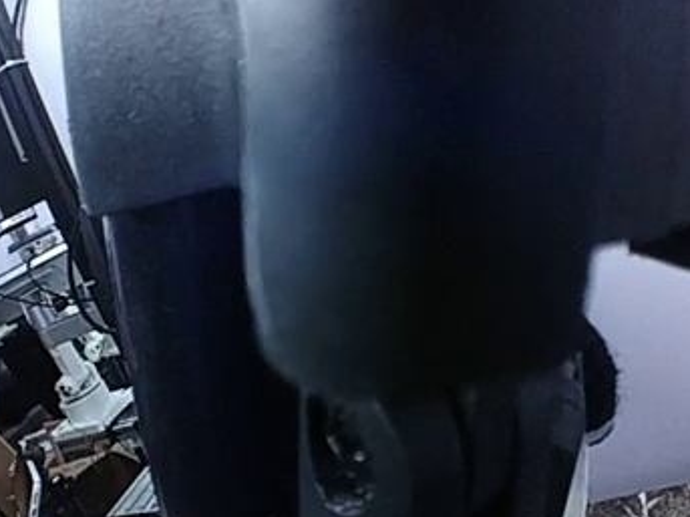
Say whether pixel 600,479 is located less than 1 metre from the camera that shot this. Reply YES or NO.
YES
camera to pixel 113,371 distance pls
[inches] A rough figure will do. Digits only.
52
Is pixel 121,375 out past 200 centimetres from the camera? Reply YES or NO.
NO
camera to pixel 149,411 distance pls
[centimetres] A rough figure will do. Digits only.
9
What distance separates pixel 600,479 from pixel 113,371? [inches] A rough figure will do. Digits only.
39
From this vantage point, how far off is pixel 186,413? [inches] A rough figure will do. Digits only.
3
